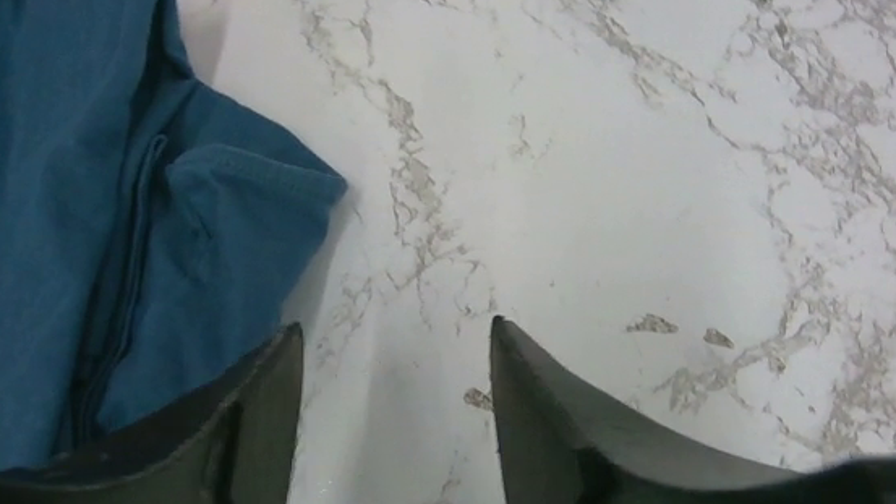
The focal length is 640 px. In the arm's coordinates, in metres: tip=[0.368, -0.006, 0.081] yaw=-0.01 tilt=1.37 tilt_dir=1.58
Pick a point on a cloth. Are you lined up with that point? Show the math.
Cloth: pixel (99, 229)
Where the gripper would land if lowered vertically: (419, 411)
Error right in the image ≈ -0.101 m
Error up in the image ≈ 0.053 m
Image right, in the arm's axes = (cos(yaw), sin(yaw)) = (cos(-0.01), sin(-0.01)) = (1.000, -0.010)
Image up, in the arm's axes = (-sin(yaw), cos(yaw)) = (0.010, 1.000)
Move = error right × image right + error up × image up = -0.101 × (1.000, -0.010) + 0.053 × (0.010, 1.000) = (-0.100, 0.054) m
Goal = tip + move = (0.368, -0.006) + (-0.100, 0.054) = (0.268, 0.048) m
Distance to move = √((-0.100)² + 0.054²) = 0.114 m
Lined up (within 0.02 m)? 0.114 ≥ 0.02, so no
